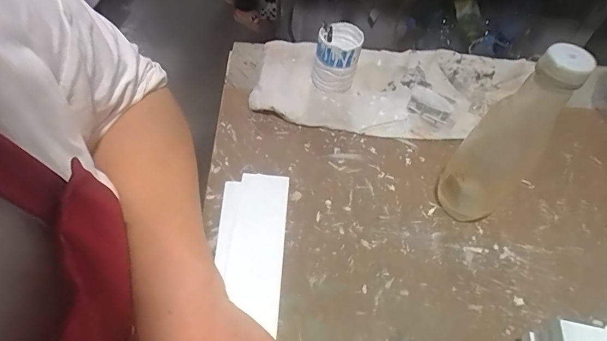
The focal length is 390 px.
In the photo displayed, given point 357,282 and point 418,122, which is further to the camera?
point 418,122

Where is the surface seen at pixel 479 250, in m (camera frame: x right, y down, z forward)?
(0.212, 0.097, 0.469)

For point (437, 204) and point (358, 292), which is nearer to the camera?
point (358, 292)

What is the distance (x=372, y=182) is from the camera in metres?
0.52

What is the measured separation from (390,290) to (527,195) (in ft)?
0.81

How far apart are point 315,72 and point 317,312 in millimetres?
380

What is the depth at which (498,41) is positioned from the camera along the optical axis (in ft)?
4.68

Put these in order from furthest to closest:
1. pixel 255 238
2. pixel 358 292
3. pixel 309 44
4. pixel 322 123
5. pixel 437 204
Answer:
pixel 309 44
pixel 322 123
pixel 437 204
pixel 358 292
pixel 255 238

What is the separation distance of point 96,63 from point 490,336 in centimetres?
43.9

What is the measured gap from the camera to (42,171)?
17.1cm

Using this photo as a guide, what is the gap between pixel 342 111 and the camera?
23.86 inches

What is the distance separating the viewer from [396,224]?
484 millimetres

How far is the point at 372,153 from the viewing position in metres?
0.55

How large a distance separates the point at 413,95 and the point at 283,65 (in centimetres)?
22.0

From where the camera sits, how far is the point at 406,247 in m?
0.47

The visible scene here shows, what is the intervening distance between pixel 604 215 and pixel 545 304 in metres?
0.17

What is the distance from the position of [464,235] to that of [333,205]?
0.542 feet

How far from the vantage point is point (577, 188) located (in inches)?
20.88

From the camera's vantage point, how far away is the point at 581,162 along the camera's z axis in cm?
56.1

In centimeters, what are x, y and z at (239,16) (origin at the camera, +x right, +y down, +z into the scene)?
(-44.3, -106.6, 270.4)

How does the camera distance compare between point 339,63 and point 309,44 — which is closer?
point 339,63

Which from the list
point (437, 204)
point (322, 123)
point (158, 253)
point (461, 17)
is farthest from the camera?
point (461, 17)

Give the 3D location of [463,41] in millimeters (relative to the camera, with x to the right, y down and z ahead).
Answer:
(601, -486, 1467)
